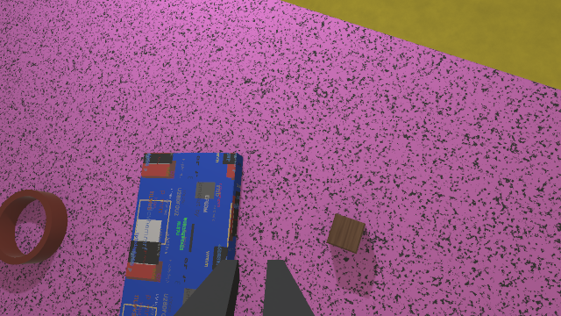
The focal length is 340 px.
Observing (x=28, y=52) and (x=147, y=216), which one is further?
(x=28, y=52)

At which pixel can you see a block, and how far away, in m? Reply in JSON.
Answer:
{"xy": [345, 233], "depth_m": 0.329}

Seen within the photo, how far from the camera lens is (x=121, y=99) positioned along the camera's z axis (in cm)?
46.9

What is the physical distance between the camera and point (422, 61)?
0.383 meters

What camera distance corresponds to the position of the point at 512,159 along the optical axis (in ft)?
1.110

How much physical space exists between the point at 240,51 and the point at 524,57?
3.541 feet

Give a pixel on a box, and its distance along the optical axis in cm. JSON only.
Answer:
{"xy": [180, 228], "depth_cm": 37.8}

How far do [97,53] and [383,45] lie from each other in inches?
15.88

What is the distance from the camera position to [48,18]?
54.0 cm

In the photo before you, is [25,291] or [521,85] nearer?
[521,85]

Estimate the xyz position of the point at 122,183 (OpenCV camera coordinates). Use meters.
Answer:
(-0.204, 0.032, 0.437)

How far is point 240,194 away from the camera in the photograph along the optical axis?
1.299 feet

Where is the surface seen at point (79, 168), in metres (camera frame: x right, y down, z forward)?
(-0.272, 0.014, 0.458)

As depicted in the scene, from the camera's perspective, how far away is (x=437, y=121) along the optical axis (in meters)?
0.364

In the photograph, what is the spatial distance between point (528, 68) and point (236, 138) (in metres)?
1.111

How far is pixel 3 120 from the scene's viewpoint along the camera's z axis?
1.674 ft

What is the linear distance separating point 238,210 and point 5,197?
347mm

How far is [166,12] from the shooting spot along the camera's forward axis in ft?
1.597

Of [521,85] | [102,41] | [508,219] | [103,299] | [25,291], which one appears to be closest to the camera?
[508,219]
